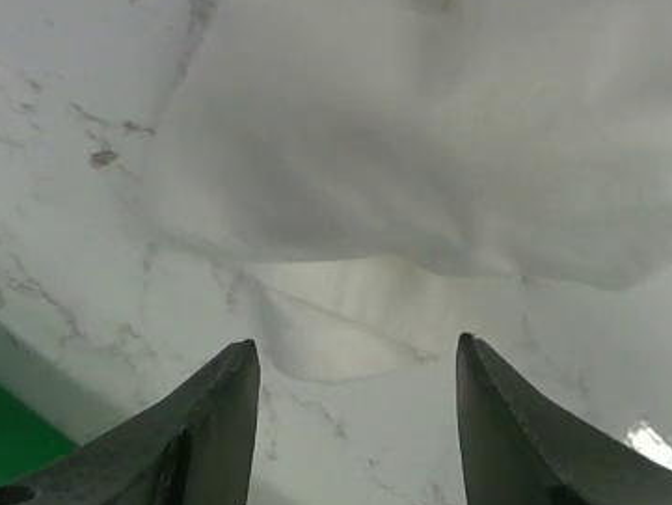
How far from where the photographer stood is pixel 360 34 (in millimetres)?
176

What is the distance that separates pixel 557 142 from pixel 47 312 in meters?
0.215

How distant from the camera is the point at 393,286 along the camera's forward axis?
27.2cm

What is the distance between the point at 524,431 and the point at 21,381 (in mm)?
258

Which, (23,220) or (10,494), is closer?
(10,494)

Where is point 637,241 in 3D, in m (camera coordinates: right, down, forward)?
(0.067, -0.003, 0.160)

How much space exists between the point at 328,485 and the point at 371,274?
9.9 cm

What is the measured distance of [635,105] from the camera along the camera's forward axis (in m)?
0.141

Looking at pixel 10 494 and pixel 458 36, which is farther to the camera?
pixel 458 36

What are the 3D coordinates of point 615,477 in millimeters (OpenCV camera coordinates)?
(30, 25, 78)

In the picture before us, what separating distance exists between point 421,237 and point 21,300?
17.6 cm

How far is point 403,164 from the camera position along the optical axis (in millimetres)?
167

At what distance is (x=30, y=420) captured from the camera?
0.979 ft

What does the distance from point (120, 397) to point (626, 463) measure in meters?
0.250

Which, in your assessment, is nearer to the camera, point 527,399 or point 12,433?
point 527,399

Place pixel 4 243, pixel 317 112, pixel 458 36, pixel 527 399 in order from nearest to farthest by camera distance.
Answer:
pixel 527 399 < pixel 458 36 < pixel 317 112 < pixel 4 243

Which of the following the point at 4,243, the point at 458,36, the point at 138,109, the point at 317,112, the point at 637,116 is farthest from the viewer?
the point at 4,243

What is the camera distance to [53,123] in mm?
259

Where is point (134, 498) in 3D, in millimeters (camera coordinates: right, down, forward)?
(-20, 25, 73)

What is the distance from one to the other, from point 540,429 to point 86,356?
0.774 ft

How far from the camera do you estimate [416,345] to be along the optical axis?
0.281m

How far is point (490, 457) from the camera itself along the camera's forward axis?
0.358ft

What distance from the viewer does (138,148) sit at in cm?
26.1
